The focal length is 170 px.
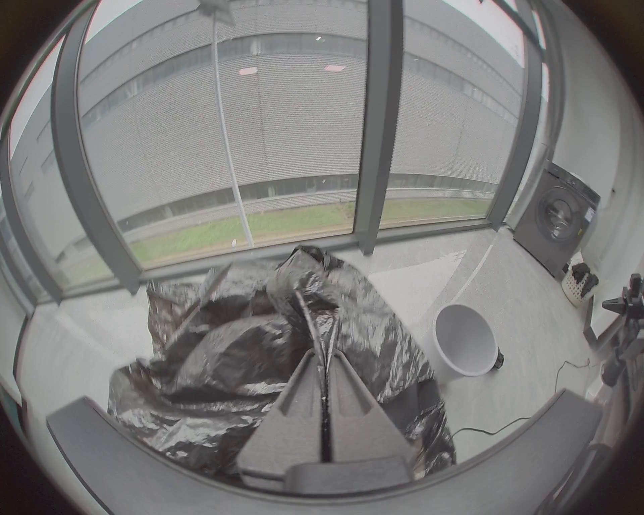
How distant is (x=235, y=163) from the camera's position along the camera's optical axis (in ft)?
2.061

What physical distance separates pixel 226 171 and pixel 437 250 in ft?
4.159

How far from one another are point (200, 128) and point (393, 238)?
1.159 meters

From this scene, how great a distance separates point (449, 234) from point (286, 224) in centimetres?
119.4

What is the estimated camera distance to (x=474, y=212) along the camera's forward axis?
120.4 centimetres

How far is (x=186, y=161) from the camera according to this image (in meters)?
0.552

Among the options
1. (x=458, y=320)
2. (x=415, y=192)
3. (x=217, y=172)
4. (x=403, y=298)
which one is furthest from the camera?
(x=415, y=192)

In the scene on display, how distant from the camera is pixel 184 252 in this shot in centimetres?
82.9

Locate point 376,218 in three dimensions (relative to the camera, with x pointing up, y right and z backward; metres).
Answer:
(0.198, 0.264, -0.832)

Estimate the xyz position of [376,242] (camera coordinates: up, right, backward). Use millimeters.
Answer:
(97, 325, -1046)

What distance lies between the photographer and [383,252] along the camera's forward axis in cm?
99.8

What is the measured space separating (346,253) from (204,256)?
0.824 meters

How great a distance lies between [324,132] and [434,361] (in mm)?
884

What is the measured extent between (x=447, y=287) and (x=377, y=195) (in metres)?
0.600

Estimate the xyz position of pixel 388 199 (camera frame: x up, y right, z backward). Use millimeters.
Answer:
(338, 373, -932)

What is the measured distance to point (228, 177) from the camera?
663 millimetres

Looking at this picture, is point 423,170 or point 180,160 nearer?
point 180,160

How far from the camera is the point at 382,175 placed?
689 millimetres

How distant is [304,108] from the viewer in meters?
0.548

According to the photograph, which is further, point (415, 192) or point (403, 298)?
point (415, 192)

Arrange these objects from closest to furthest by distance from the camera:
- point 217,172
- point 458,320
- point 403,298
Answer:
1. point 458,320
2. point 217,172
3. point 403,298

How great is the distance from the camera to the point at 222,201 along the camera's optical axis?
2.363 ft

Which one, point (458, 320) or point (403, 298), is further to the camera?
point (403, 298)
